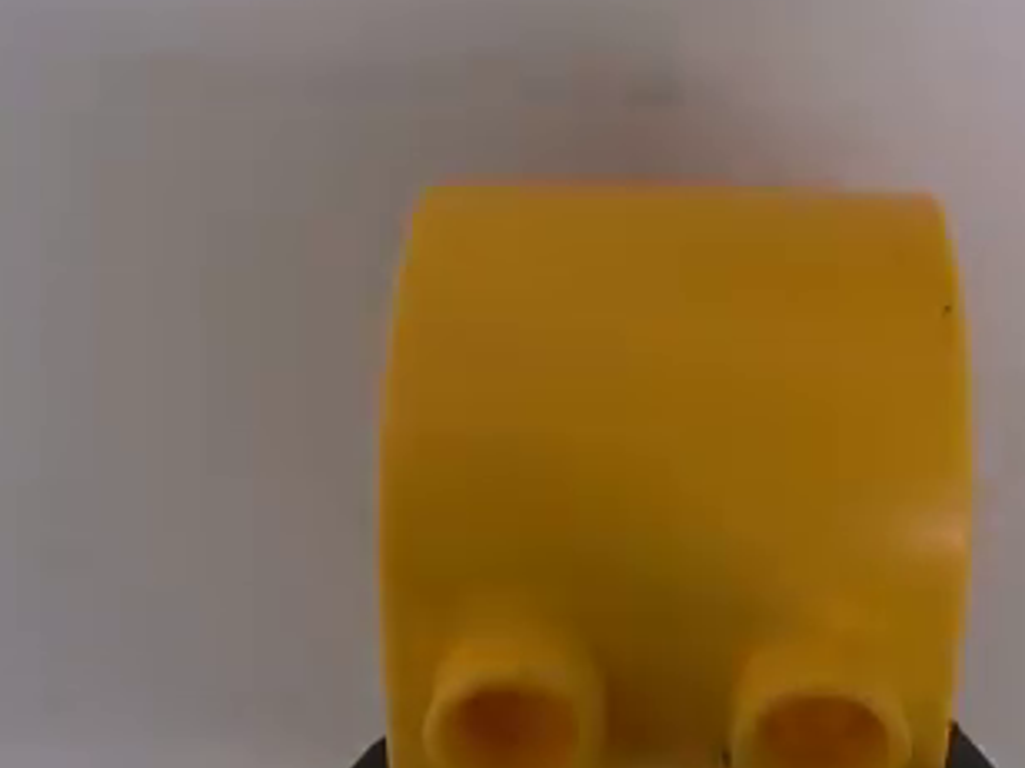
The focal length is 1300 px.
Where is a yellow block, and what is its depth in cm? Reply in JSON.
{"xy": [680, 467], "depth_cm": 6.3}
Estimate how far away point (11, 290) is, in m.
0.098
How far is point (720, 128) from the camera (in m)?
0.093
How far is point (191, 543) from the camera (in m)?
0.106
